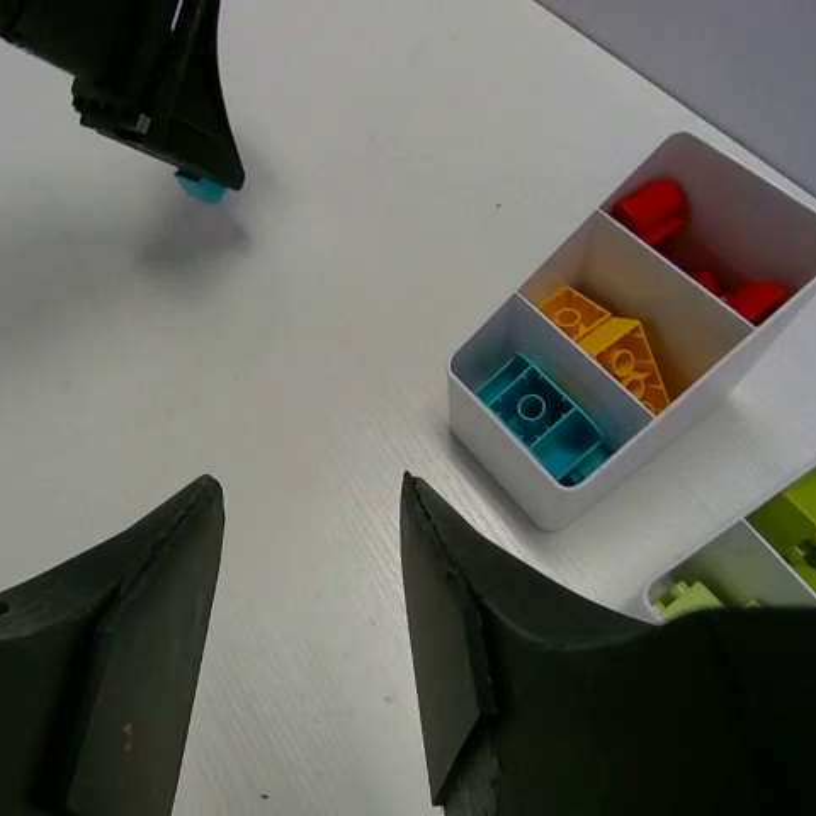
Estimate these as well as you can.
From the fingertips, the distance to the red lego at (653, 213) comes to 26.5 cm.
